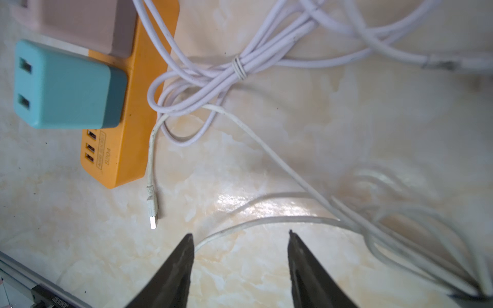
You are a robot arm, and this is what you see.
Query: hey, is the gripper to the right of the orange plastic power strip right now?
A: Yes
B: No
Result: A
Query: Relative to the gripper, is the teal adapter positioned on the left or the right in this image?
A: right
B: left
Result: B
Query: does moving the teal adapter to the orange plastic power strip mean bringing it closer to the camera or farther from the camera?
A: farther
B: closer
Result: A
